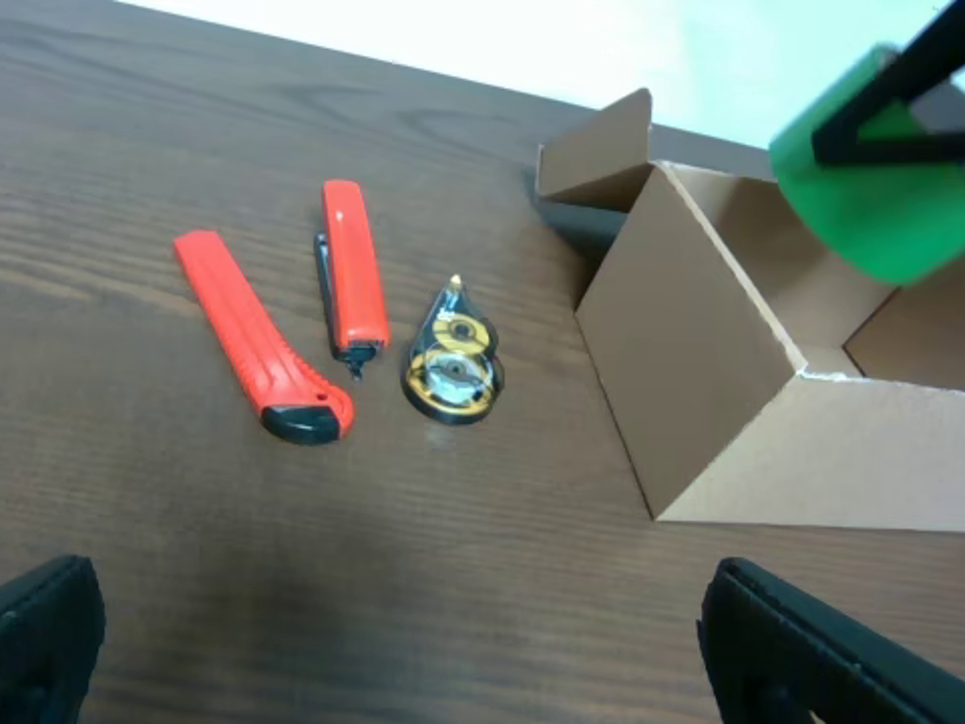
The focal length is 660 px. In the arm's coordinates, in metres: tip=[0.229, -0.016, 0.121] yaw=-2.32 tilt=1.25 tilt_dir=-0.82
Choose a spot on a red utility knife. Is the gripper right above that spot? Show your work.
Red utility knife: pixel (300, 403)
Going straight down, the gripper lands: below the picture
Offset right in the picture ≈ -0.014 m
Offset up in the picture ≈ 0.133 m
Picture right, in the arm's axes = (cos(yaw), sin(yaw)) = (cos(-2.32), sin(-2.32)) = (-0.681, -0.732)
Picture up, in the arm's axes = (-sin(yaw), cos(yaw)) = (0.732, -0.681)
Move = offset right × picture right + offset up × picture up = -0.014 × (-0.681, -0.732) + 0.133 × (0.732, -0.681) = (0.107, -0.080) m
New position = tip + move = (0.229, -0.016) + (0.107, -0.080) = (0.336, -0.096) m
Length of the move = √(0.107² + (-0.080)²) = 0.134 m
Lined up (within 0.02 m)? 0.134 ≥ 0.02, so no
